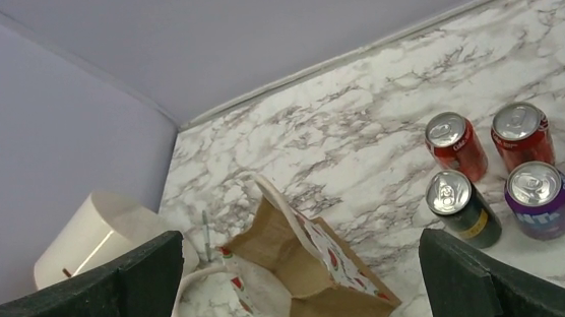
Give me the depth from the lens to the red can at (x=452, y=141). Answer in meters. 0.514 m
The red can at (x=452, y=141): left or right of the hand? right
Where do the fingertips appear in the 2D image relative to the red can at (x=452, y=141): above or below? below
